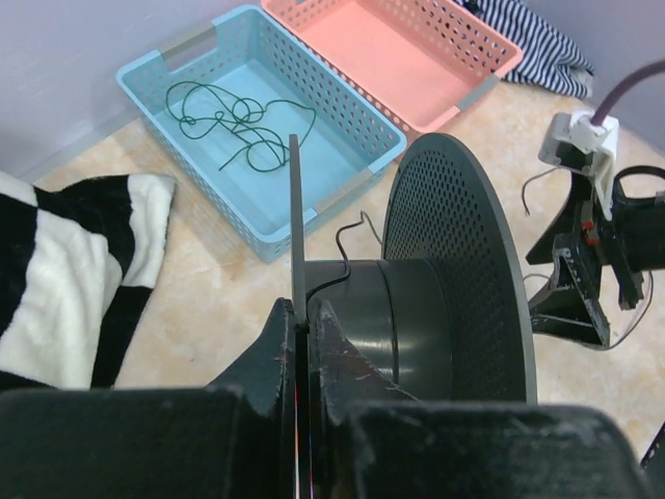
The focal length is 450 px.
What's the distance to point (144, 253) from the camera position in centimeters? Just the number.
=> 50.0
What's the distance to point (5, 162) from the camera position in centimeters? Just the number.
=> 53.1
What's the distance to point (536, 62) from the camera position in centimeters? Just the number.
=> 66.4
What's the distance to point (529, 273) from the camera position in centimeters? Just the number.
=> 55.2
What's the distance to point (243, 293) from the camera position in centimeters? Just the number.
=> 50.4
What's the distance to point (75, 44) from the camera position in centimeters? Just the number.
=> 50.2
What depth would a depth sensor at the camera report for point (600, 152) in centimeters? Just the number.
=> 32.1
